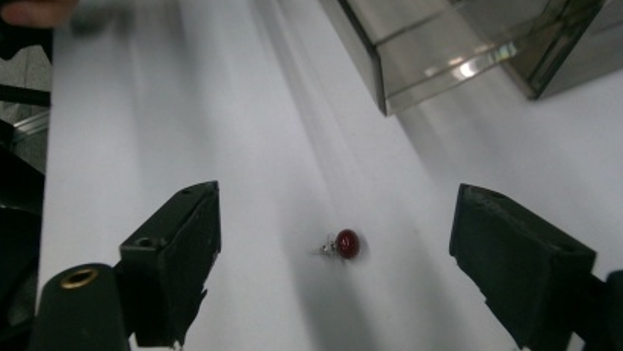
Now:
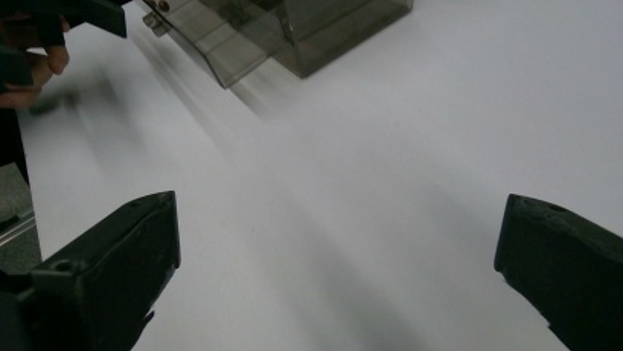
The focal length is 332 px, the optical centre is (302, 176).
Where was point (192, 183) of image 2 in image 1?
[276, 272]
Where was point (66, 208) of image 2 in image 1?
[81, 226]
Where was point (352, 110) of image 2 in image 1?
out of view
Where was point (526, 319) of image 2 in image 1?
out of view
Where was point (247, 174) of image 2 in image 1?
[381, 300]
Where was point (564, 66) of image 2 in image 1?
out of view
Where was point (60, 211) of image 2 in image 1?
[73, 228]
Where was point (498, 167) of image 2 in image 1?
out of view
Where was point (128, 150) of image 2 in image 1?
[185, 150]
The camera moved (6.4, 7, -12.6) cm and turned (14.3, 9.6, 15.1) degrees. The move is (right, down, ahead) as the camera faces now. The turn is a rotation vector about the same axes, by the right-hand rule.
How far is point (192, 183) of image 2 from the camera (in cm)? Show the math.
Match in image 1: (276, 272)
Lens distortion: small
With the camera's turn undone = (276, 272) rotated by (-14.3, -9.6, -15.1) degrees = (255, 386)
Disparity in y = 386 - 183 = 203 px
Pixels from centre = 386 - 176 = 210 px
Depth = (focal length * move down - pixels from centre * move ahead) / disparity = (332 * 7 - 210 * (-12.6)) / 203 = (2324 - (-2646)) / 203 = 4970 / 203 = 24.5 cm
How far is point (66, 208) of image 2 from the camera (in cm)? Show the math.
Match in image 1: (81, 226)
Lens distortion: small
With the camera's turn undone = (81, 226) rotated by (-14.3, -9.6, -15.1) degrees = (-1, 412)
Disparity in y = 412 - 208 = 204 px
Pixels from centre = 412 - 176 = 236 px
Depth = (focal length * move down - pixels from centre * move ahead) / disparity = (332 * 7 - 236 * (-12.6)) / 204 = (2324 - (-2973.6)) / 204 = 5297.6 / 204 = 26.0 cm
